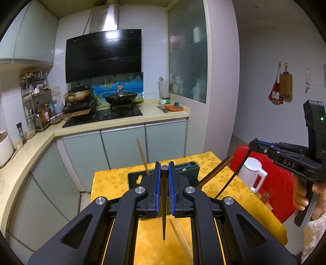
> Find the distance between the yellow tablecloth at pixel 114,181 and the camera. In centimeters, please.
50.8
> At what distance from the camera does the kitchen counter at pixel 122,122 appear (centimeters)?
93.2
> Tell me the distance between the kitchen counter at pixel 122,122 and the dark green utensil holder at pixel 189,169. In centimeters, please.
72.6
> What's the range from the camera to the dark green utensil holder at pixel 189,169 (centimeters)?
35.1
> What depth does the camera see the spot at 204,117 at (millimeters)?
884
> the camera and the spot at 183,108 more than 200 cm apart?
nope
